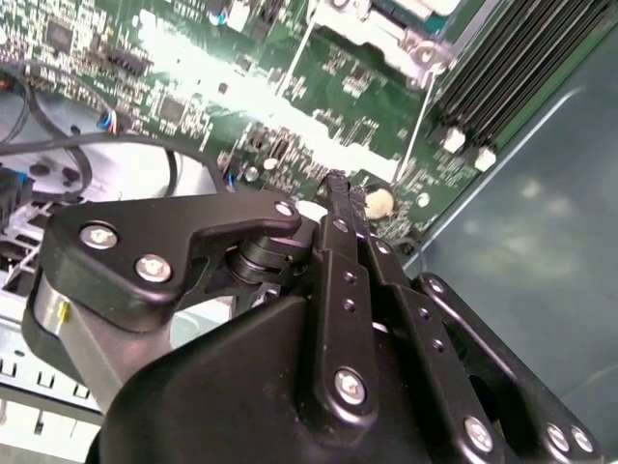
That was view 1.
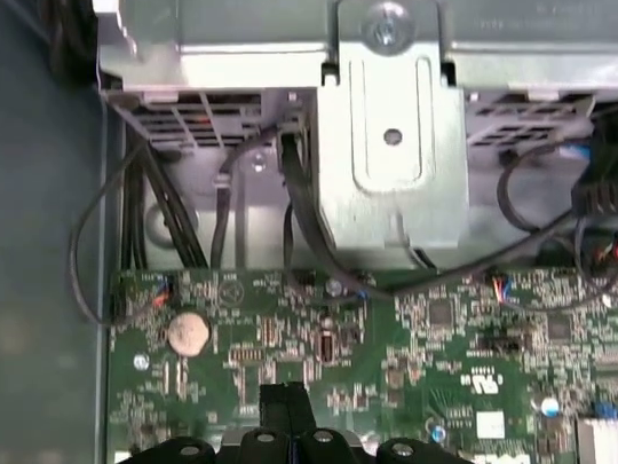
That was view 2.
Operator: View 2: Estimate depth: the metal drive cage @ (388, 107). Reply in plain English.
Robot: The camera depth at the metal drive cage @ (388, 107) is 14.8 cm.
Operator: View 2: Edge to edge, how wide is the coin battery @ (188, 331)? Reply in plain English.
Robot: Measured across, the coin battery @ (188, 331) comes to 1.9 cm.
